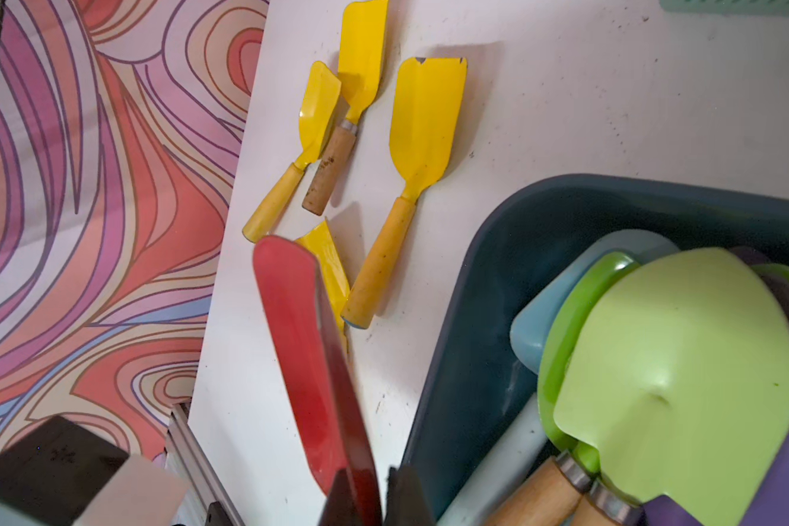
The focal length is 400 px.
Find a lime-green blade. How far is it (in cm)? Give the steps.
Position in the image: (677, 395)
Opposite edges: (627, 495), (742, 264)
Size in the image = √((742 − 627)² + (495 − 264)²) = 258 px
Actual size ≈ 9.8 cm
Depth = focal length × actual size ÷ size in the image = 400 × 9.8 ÷ 258 = 15.2 cm
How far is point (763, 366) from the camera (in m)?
0.141
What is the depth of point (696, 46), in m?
0.200
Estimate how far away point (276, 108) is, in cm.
52.8
